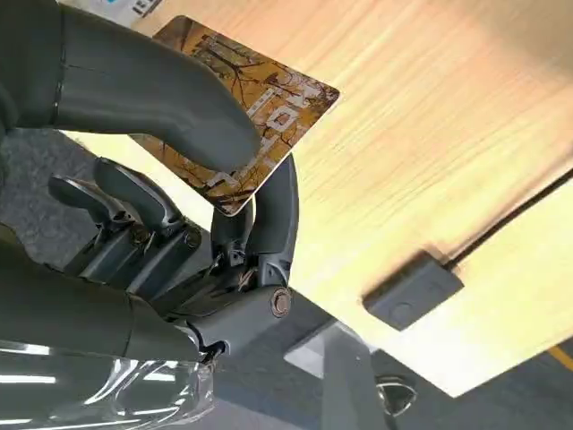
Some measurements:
Find out if the point at (517, 217) is farther than 63 centimeters from the camera
No.
i need the depth for the point at (383, 202)
Report lengths in cm.
28.3
Is the point at (476, 375) set back farther from the camera than the point at (531, 47)?
Yes.
Compute the depth of the point at (335, 34) in camera coordinates. Report lengths in cm.
20.8
